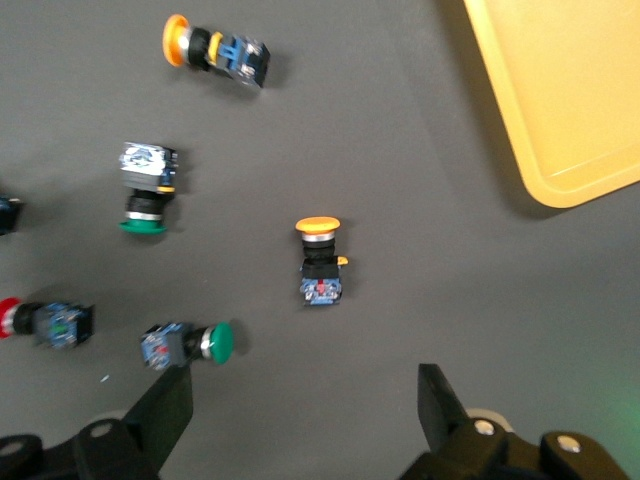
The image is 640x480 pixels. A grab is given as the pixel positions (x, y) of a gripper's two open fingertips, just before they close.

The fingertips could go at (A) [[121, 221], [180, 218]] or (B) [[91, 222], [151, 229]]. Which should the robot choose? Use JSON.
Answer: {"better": "A", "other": "finger_hits_object"}

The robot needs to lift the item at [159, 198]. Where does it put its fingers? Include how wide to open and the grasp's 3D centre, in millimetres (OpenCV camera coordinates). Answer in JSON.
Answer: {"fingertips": [[154, 235], [156, 137]], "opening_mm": 90, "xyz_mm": [-153, -49, 354]}

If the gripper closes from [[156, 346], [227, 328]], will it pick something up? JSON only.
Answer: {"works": false, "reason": "too_narrow"}

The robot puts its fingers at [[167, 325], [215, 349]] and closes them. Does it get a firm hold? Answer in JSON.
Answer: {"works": false, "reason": "too_narrow"}

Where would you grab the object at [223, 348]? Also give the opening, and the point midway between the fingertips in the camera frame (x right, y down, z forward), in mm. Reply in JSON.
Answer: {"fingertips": [[188, 301], [195, 372]], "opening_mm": 75, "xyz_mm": [-129, 95, 380]}

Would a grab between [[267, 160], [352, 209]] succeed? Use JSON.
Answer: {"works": false, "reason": "misses"}

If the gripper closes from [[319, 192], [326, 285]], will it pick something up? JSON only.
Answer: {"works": false, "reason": "finger_hits_object"}

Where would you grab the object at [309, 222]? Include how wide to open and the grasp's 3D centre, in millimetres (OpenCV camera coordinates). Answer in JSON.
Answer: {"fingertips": [[293, 259], [357, 255]], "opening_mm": 60, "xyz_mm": [2, 15, 363]}

